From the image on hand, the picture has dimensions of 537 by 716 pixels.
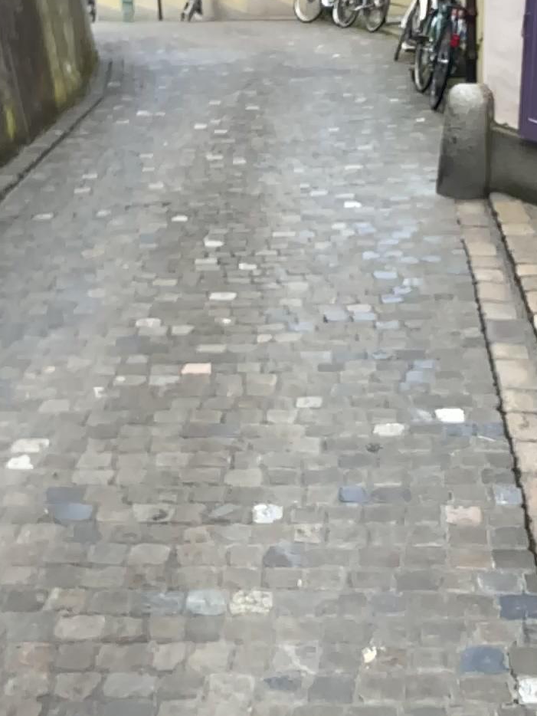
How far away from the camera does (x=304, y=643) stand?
2585 mm

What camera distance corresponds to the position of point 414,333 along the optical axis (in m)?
4.32

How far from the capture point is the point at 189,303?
468 cm

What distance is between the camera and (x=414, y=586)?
9.13 feet

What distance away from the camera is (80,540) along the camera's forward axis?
3.01 metres

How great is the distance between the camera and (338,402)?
3756mm

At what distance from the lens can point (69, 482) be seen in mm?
3303

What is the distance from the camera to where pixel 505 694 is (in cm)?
239

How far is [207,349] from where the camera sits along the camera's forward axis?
13.8 feet

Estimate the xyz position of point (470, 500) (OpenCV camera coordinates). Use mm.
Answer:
(521, 364, 3157)
